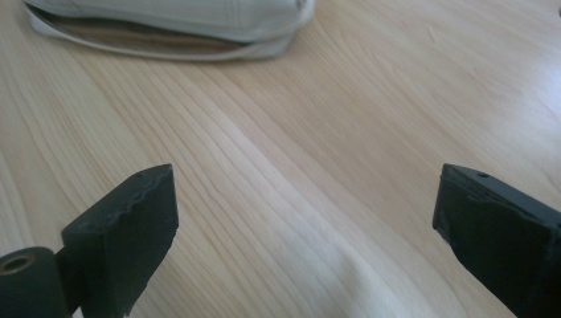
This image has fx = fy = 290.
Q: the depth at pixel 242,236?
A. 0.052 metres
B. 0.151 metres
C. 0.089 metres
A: B.
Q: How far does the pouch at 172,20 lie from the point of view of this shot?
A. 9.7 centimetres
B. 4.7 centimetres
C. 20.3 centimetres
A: C.
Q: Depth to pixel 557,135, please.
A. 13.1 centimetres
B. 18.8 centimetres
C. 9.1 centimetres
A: B.
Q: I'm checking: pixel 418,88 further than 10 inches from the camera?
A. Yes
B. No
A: B.
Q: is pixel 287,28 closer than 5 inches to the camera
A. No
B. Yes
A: A.
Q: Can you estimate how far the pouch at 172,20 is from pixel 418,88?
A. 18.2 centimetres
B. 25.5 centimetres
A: A.
